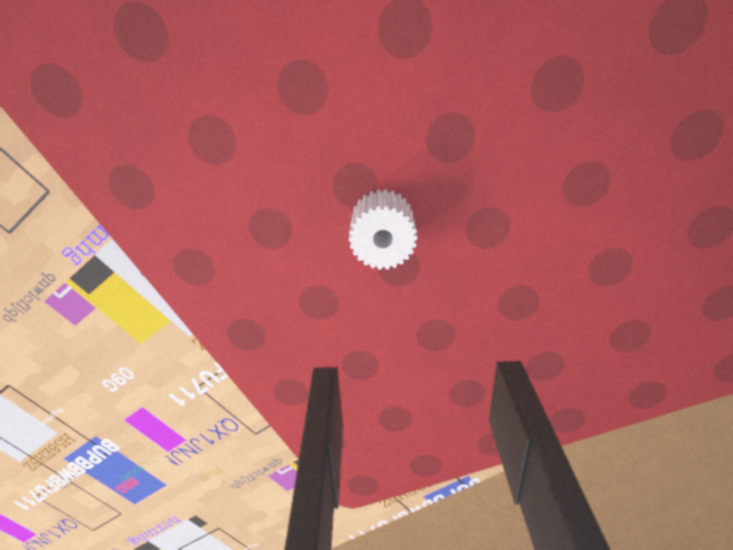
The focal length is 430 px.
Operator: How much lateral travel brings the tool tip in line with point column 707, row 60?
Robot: Right by 4.7 inches
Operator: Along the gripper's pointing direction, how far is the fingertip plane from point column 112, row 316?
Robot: Approximately 4.2 inches
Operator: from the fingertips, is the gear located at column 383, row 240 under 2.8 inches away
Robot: No
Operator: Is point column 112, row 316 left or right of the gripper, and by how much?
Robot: Left by 6.0 inches
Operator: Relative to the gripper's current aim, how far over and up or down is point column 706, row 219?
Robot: Right by 5.6 inches; up by 0.4 inches
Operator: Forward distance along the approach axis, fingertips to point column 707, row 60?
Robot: Approximately 4.0 inches
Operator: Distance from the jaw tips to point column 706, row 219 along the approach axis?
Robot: Approximately 3.9 inches
